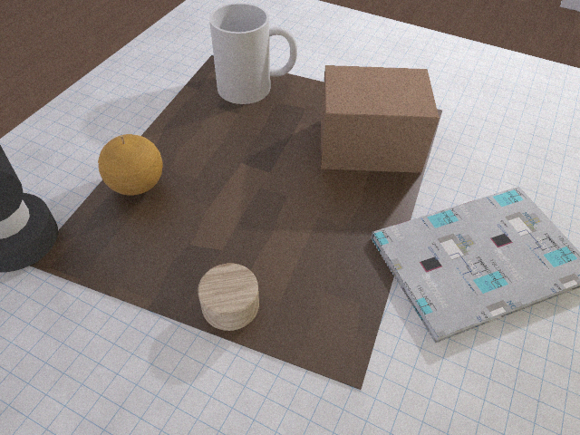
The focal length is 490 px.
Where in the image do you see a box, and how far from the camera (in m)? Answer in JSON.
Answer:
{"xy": [376, 119], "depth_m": 0.528}

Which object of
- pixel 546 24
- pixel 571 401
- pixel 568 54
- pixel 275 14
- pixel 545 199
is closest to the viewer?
pixel 571 401

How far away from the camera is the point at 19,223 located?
1.562 feet

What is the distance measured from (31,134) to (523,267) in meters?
0.598

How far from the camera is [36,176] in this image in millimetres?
578

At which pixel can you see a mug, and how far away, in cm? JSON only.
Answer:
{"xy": [246, 52], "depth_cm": 60.8}

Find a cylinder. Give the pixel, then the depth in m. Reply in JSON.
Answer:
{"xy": [228, 296], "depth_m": 0.440}

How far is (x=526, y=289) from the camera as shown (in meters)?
0.473

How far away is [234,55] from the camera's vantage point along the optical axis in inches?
24.04

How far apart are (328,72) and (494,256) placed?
0.903ft

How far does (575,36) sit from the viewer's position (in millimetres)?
2079

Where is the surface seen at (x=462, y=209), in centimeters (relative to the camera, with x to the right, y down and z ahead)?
(18.9, -0.8, 53.7)

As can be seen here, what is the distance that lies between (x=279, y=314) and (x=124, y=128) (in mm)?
336

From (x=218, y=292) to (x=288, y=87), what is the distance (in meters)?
0.360

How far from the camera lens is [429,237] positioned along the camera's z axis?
0.511 meters

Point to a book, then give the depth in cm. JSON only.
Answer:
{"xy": [478, 261], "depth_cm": 49.3}

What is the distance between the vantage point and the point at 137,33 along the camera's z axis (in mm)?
2040

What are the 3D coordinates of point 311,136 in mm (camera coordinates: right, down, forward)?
(27, -104, 628)

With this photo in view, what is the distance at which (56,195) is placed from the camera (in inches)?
22.01

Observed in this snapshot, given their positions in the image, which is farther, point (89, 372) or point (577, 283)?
point (577, 283)

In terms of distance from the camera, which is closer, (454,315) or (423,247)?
(454,315)
